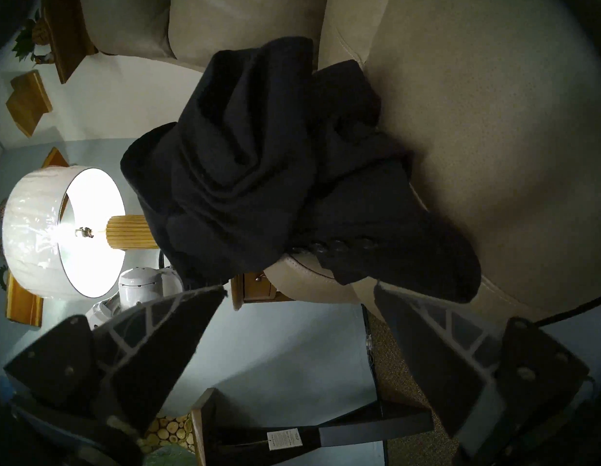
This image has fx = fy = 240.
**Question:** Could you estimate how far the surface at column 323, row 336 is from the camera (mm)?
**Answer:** approx. 1116 mm

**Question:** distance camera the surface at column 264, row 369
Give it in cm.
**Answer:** approx. 99.9 cm

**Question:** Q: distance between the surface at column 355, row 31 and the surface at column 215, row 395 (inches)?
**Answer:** approx. 45.7 in

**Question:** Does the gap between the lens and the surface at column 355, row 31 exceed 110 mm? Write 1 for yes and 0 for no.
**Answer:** 1

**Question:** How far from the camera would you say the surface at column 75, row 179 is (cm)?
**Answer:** approx. 59.3 cm

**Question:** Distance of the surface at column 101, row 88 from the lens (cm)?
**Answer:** approx. 99.7 cm

